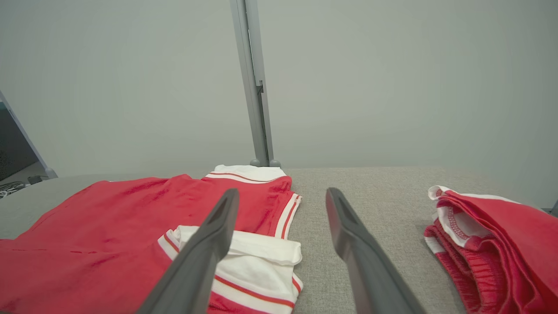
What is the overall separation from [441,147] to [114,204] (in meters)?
0.835

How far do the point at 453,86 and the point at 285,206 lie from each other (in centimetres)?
60.7

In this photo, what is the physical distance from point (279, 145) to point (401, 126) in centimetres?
38.4

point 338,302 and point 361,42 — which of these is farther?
point 361,42

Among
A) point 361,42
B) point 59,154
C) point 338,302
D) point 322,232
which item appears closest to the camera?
point 338,302

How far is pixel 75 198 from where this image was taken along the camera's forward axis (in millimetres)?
369

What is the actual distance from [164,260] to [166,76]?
673 mm

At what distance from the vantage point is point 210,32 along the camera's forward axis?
0.611 meters

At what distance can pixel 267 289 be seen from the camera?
0.614 feet

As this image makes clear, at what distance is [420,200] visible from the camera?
30.4 centimetres

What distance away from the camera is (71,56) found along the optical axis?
69.3cm

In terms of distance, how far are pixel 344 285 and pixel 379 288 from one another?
160mm

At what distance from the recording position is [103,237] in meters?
0.273

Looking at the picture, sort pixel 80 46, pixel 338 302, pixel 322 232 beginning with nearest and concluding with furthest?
pixel 338 302, pixel 322 232, pixel 80 46

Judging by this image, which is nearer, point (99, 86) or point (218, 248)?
point (218, 248)

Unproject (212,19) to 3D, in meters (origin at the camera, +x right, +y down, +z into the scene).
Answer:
(-0.182, -0.432, 0.595)

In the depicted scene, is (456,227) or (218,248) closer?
(218,248)

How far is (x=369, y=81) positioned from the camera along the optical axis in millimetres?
598

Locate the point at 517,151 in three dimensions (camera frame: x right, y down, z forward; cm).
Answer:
(72.1, -6.5, 61.1)

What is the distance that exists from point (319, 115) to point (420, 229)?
0.482 metres

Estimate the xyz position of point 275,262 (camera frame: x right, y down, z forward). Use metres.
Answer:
(-0.003, 0.088, 0.212)

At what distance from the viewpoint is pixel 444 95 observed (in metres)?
0.581

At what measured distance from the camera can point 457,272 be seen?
194 mm
